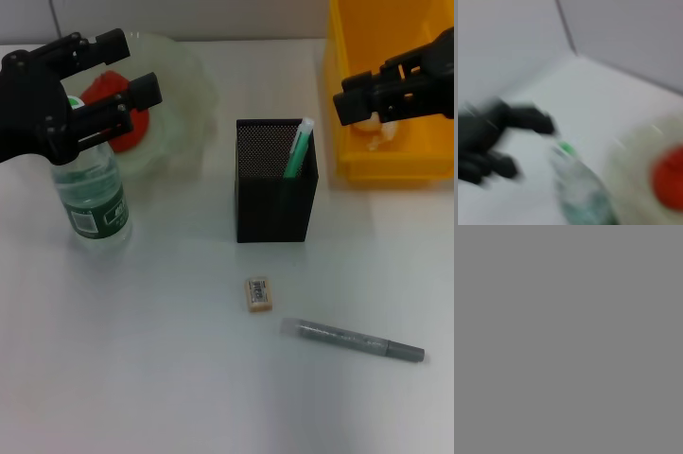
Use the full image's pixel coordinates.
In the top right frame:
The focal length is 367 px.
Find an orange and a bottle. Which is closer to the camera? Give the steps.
Orange: pixel (682, 175), depth ≈ 47.1 cm
Bottle: pixel (588, 219), depth ≈ 41.6 cm
Compare the depths: 41.6 < 47.1
Closer to the camera: bottle
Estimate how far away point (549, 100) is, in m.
0.850
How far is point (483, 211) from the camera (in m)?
0.655
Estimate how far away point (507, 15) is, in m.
0.848
